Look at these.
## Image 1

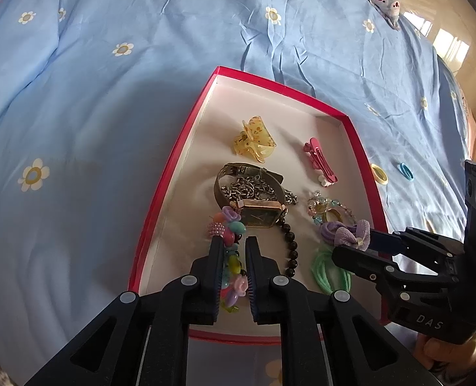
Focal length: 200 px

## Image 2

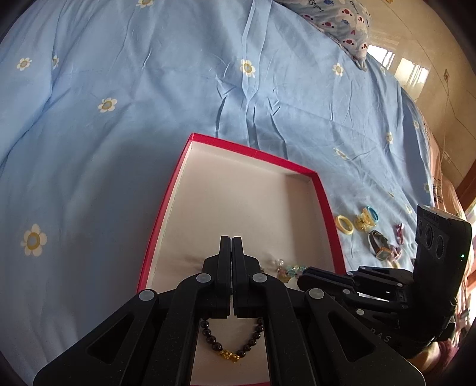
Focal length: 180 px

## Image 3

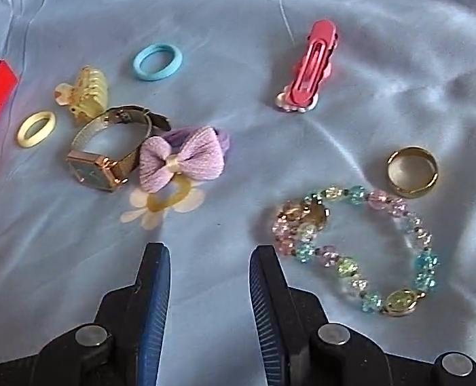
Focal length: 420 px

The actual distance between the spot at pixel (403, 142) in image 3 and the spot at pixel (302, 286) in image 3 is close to 3 in.
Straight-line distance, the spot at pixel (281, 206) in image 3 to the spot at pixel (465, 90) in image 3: 4 in.
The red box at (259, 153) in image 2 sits 10 in from the camera.
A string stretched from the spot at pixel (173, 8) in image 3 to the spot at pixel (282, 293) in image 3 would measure 10 in.
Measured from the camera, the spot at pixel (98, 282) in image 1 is 4 in away.
